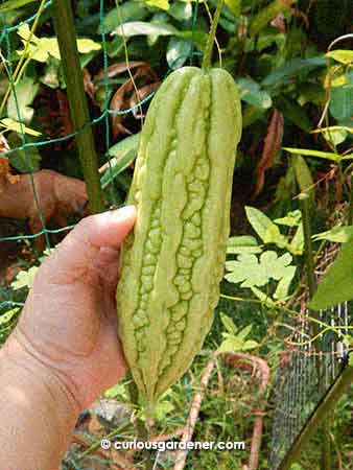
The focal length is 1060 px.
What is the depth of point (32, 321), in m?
0.71
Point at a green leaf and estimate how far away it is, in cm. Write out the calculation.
Location: (49, 45)
Edge pixels: (22, 42), (99, 49)
Apparent size = √((99 − 22)² + (49 − 42)²) = 77 px
Real size ≈ 5.8 cm
Distance = focal length × real size / apparent size = 1060 × 5.8 / 77 = 79.8 cm
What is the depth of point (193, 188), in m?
0.60
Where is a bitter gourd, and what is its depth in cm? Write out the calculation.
Location: (177, 224)
Edge pixels: (151, 402), (202, 70)
Apparent size = √((202 − 151)² + (402 − 70)²) = 336 px
Real size ≈ 19.5 cm
Distance = focal length × real size / apparent size = 1060 × 19.5 / 336 = 61.5 cm
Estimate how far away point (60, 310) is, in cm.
70.1
